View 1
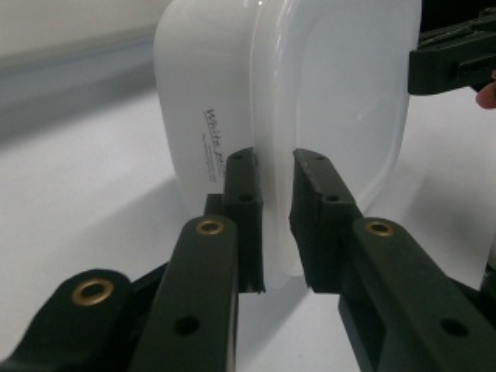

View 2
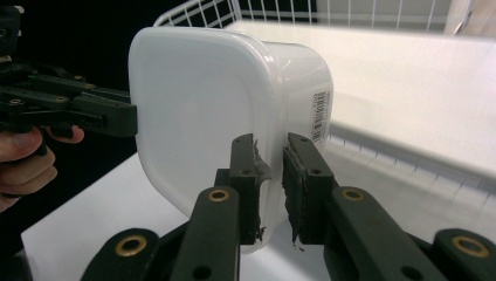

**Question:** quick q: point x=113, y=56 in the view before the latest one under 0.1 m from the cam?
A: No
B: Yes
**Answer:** A: No

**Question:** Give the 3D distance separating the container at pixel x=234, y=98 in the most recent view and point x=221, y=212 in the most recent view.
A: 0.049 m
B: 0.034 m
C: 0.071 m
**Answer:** C: 0.071 m

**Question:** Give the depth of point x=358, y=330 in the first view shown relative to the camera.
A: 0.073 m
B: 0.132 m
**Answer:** A: 0.073 m

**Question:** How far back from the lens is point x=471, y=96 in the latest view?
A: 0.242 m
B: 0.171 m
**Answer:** B: 0.171 m

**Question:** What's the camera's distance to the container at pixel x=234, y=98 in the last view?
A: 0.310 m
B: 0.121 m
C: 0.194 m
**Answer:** B: 0.121 m

